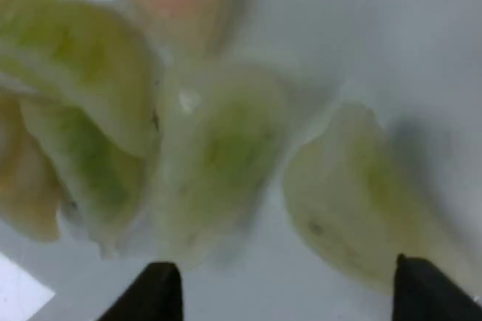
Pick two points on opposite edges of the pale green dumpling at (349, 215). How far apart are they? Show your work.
Physical size ~ 3.0 cm
Edges: (306, 243), (409, 179)
Size in pixels = sqrt((409 - 306)**2 + (243 - 179)**2) = 121 px
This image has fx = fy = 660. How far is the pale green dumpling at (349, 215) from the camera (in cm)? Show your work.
Depth = focal length * physical size / size in pixels = 660 * 3.0 / 121 = 16.4 cm
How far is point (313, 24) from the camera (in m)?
0.161
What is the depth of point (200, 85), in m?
0.160
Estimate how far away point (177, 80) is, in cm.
16.3
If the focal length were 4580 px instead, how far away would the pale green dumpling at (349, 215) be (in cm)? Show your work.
Depth = focal length * physical size / size in pixels = 4580 * 3.0 / 121 = 113.6 cm
